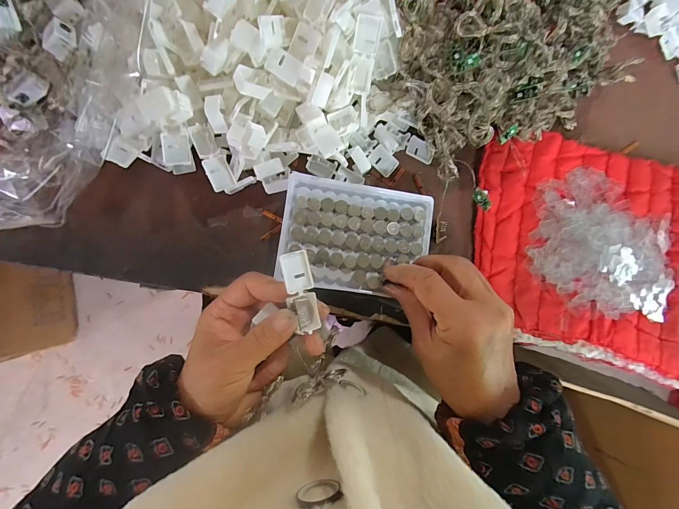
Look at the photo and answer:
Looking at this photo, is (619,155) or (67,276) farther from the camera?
(67,276)

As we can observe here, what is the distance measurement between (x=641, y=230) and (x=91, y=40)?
20.64 inches

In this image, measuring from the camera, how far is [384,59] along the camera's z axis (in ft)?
0.898

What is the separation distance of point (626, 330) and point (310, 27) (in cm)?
40.6

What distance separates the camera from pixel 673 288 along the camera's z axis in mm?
344

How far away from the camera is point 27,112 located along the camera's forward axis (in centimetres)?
25.8

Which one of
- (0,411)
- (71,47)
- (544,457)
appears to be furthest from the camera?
(0,411)

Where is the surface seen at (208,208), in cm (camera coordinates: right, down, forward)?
(-11.8, -4.1, 29.8)

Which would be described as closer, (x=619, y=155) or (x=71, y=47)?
(x=71, y=47)

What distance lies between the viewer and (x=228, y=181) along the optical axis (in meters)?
0.279

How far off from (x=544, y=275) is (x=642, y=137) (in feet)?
0.640

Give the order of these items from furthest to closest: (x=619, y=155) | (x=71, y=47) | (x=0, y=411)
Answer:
(x=0, y=411) > (x=619, y=155) > (x=71, y=47)

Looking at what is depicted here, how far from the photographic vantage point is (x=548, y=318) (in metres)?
0.325

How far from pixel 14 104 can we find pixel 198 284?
192mm

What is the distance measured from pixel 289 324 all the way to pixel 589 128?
0.374 m

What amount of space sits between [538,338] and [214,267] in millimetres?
317

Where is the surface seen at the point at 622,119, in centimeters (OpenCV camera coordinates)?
(30.4, -14.5, 35.4)

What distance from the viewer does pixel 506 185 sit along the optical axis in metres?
0.329

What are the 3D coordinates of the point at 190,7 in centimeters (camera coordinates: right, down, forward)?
(-11.3, -18.6, 24.8)

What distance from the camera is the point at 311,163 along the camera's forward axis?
310mm

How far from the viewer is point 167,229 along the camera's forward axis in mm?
293

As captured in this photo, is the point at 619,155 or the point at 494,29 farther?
the point at 619,155

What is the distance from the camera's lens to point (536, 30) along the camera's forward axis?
0.251 meters
